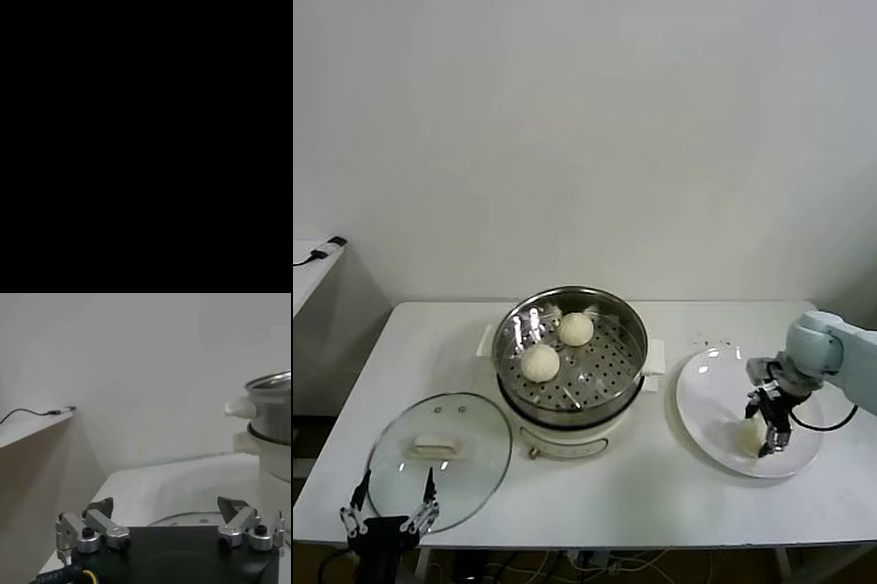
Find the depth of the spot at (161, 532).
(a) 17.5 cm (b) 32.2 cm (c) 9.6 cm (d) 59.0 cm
a
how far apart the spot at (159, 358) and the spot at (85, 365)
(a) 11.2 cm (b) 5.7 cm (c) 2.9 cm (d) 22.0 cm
d
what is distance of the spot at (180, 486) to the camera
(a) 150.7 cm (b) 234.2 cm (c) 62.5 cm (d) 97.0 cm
c
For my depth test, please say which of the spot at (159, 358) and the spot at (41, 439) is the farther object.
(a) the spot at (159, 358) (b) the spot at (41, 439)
b
